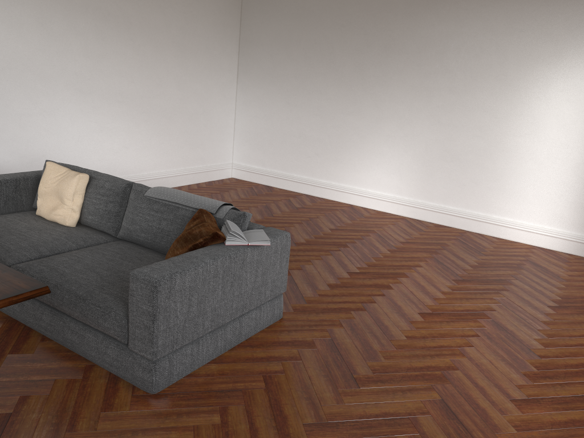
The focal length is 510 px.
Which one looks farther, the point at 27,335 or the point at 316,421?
the point at 27,335

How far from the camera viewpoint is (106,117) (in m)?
6.16

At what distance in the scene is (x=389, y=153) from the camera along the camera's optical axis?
271 inches

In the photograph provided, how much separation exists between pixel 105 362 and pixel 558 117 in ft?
17.6

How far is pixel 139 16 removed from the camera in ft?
20.4

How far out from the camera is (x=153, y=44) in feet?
21.3

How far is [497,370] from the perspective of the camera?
10.5ft

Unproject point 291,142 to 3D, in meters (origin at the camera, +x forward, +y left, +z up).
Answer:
(7.70, 0.00, 1.33)

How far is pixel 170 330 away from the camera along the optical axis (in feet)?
8.66

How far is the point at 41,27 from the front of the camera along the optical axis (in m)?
5.25

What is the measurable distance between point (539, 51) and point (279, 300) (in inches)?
173

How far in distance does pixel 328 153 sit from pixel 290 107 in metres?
0.92

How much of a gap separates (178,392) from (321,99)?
17.9ft

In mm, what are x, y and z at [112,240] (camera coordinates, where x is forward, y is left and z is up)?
(3872, 1373, -79)

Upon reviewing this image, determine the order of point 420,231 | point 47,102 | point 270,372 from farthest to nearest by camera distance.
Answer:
point 420,231, point 47,102, point 270,372

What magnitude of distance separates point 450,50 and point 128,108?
4.07 metres

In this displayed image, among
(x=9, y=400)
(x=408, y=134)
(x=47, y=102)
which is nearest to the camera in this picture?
(x=9, y=400)

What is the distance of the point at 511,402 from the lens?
2.88m

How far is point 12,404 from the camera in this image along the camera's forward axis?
2475mm

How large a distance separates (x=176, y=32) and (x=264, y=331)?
492 centimetres

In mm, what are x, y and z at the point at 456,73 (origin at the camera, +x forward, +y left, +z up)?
(6222, -2025, 1922)

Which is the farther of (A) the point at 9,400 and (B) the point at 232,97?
(B) the point at 232,97
